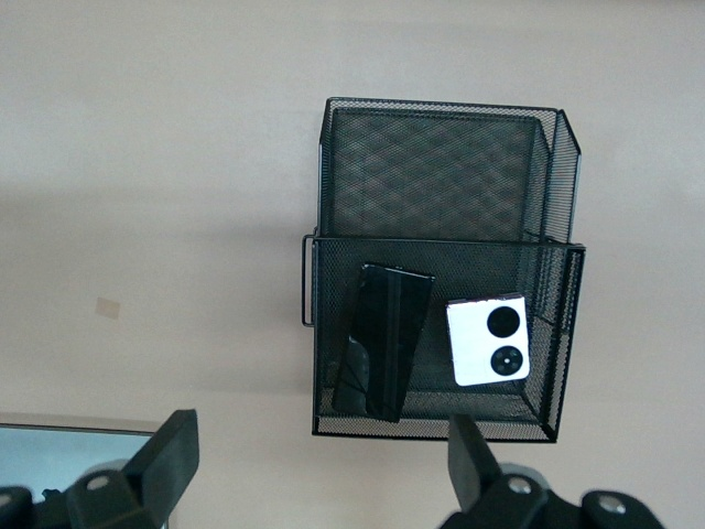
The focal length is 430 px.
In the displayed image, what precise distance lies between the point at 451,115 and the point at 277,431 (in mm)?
473

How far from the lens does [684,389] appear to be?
0.580m

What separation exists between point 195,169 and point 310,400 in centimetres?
33.6

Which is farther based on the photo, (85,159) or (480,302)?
(85,159)

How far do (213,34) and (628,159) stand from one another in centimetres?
52.0

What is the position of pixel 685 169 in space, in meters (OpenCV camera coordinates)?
(0.408, -0.120, 0.522)

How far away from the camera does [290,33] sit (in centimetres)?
49.0

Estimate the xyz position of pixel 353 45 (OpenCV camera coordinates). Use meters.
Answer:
(-0.003, -0.256, 0.493)

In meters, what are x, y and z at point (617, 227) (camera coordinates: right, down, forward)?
(0.332, -0.049, 0.536)

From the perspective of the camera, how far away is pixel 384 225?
532mm

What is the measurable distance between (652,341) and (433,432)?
0.356 metres

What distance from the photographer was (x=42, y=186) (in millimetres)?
523

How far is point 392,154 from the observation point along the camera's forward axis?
515mm

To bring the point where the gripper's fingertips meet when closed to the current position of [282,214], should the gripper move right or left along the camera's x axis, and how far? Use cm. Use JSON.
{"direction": "left", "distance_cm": 7.9}

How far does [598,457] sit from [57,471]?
0.764 meters

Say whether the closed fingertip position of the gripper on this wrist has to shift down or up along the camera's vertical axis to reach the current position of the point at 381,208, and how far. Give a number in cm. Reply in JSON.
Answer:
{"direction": "up", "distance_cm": 13.1}

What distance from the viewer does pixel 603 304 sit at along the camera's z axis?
557 millimetres

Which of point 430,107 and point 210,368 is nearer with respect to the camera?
point 430,107

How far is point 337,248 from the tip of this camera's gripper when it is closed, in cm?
25.7

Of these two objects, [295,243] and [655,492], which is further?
[655,492]

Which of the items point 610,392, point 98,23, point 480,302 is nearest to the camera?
point 480,302

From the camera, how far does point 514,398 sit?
50.6 cm

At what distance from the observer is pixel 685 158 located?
20.42 inches

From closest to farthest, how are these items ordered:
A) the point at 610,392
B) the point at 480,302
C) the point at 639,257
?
the point at 480,302 < the point at 639,257 < the point at 610,392

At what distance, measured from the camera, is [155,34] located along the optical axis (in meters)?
0.490

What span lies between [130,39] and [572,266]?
54.4cm

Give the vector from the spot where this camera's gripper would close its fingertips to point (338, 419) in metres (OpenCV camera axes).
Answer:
(-0.006, 0.098, 0.276)
